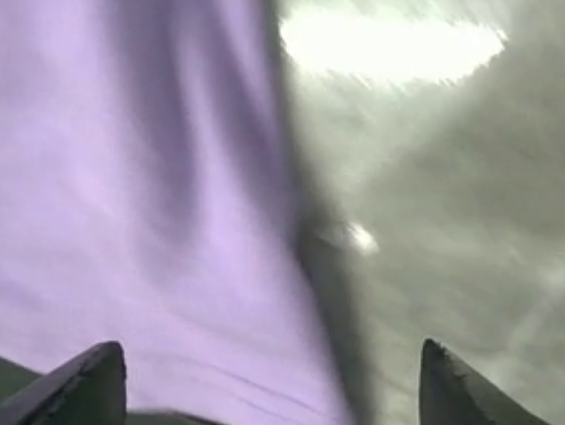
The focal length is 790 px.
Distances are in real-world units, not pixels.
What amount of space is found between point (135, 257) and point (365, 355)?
0.233ft

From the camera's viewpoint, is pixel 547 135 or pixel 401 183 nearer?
pixel 547 135

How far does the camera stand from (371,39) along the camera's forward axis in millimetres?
175

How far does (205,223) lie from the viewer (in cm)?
20.1

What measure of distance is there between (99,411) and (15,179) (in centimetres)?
15.2

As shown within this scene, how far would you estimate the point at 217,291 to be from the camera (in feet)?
0.704

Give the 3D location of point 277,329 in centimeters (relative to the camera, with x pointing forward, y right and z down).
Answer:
(20.5, -0.1, 3.1)

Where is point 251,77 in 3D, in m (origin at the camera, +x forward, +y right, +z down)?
(0.194, -0.007, -0.033)

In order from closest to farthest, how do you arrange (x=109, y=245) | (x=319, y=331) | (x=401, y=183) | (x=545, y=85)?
(x=545, y=85) < (x=401, y=183) < (x=319, y=331) < (x=109, y=245)

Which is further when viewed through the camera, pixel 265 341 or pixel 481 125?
pixel 265 341

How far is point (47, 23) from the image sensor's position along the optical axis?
0.225 m

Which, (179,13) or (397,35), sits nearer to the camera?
(397,35)

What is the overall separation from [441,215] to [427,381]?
0.190ft

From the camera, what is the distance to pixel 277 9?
0.185 m

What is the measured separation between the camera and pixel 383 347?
0.207 meters

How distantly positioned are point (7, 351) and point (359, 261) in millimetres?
167

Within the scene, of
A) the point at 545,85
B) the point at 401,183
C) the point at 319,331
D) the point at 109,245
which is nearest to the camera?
the point at 545,85

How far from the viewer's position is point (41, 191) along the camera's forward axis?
0.844ft

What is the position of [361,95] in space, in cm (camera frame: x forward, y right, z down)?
(18.1, 1.8, -2.6)

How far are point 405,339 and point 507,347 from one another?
2.7 cm

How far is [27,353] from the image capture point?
295 millimetres

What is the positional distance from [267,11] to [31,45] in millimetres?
84

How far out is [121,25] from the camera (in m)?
0.196
